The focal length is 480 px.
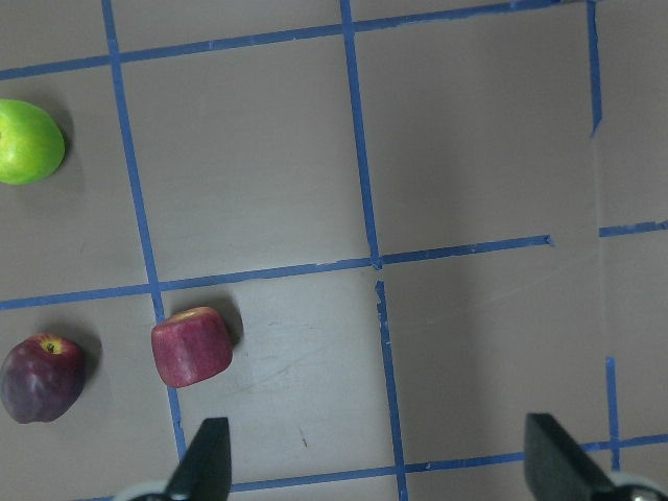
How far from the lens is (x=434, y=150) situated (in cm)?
49.8

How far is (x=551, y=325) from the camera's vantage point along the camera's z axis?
52.0cm

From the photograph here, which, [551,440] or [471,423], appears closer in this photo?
[551,440]

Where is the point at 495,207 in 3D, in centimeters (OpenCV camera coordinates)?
(16.5, -4.7, 50.5)

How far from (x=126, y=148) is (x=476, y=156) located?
0.361 m

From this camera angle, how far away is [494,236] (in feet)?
1.668

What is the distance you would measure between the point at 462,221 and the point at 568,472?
407mm

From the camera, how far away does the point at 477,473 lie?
1.776 feet

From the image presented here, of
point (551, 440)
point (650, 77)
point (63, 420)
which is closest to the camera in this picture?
point (551, 440)

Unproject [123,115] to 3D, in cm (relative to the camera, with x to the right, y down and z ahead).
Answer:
(-21.9, -14.1, 49.6)

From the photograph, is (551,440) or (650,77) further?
(650,77)

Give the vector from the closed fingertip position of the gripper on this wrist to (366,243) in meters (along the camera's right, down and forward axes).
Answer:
(0.019, -0.067, 0.351)

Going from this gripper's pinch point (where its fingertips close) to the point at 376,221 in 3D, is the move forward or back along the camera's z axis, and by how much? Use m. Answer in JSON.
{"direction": "forward", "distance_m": 0.348}

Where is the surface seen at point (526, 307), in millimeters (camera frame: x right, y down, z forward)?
(203, 59, 518)

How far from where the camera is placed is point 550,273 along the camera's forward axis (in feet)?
1.683

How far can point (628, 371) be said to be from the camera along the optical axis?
526 millimetres

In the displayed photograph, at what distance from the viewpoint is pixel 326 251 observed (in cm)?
51.2

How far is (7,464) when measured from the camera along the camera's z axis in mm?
545

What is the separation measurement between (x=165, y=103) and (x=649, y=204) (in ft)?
1.677

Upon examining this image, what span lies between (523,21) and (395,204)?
0.723ft

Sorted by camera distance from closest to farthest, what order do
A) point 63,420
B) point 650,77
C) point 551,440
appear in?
1. point 551,440
2. point 650,77
3. point 63,420

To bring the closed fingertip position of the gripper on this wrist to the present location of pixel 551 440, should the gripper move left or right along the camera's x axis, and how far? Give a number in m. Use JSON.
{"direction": "right", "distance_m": 0.044}

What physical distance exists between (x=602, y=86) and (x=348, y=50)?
0.260m

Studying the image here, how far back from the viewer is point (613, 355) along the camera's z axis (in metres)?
0.524

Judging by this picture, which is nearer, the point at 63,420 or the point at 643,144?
the point at 643,144

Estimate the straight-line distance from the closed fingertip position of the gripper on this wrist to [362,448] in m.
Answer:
0.412

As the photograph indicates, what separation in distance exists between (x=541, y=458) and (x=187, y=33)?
1.618ft
